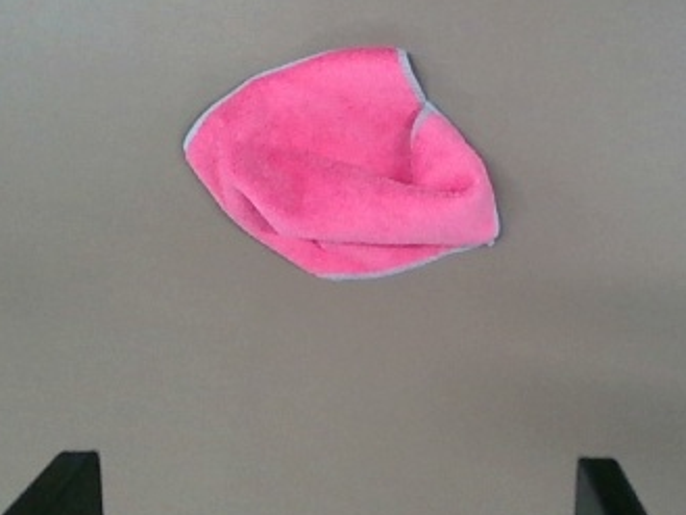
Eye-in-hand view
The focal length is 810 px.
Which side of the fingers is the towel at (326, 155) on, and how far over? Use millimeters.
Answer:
Left: 36 mm.
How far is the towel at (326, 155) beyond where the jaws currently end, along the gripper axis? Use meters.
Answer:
0.399 m.
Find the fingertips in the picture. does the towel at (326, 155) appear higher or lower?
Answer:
Higher.
